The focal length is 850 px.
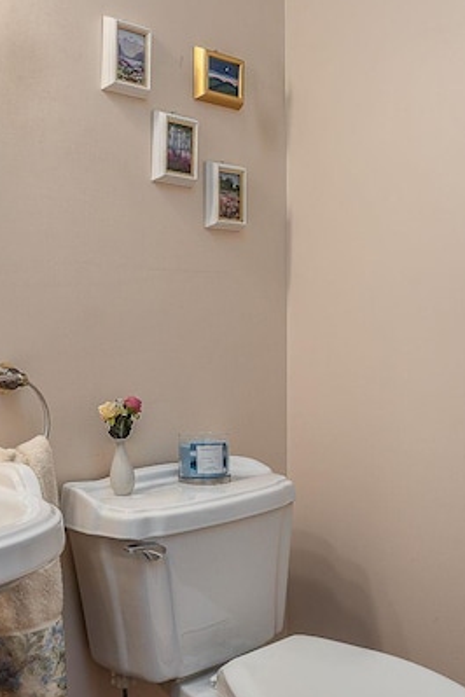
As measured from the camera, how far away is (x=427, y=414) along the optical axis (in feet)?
6.15

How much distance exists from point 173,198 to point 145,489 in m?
0.63

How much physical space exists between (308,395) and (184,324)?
412mm

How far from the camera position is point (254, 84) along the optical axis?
6.65 ft

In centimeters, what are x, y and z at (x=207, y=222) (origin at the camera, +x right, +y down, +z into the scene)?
(-6, -29, 190)

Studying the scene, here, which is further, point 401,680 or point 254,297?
point 254,297

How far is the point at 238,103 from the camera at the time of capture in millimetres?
1948

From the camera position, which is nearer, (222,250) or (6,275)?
(6,275)

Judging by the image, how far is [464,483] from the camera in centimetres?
182

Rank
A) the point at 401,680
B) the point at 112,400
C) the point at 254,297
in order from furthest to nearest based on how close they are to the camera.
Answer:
1. the point at 254,297
2. the point at 112,400
3. the point at 401,680

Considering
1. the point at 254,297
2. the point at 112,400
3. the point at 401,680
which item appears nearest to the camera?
the point at 401,680

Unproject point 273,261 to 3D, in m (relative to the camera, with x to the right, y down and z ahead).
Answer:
(0.10, -0.22, 2.09)

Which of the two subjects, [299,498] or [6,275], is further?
[299,498]

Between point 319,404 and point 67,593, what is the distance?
76cm

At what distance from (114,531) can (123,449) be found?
181 mm

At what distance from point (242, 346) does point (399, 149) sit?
22.6 inches

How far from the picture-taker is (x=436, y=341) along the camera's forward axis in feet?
6.09

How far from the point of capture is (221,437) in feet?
6.29

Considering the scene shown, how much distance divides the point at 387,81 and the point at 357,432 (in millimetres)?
807

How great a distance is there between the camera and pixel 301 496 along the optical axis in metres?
2.12

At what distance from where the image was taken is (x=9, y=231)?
1.53 metres

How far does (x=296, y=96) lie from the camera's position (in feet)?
6.88

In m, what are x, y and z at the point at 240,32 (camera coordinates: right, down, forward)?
(0.02, -0.75, 1.99)
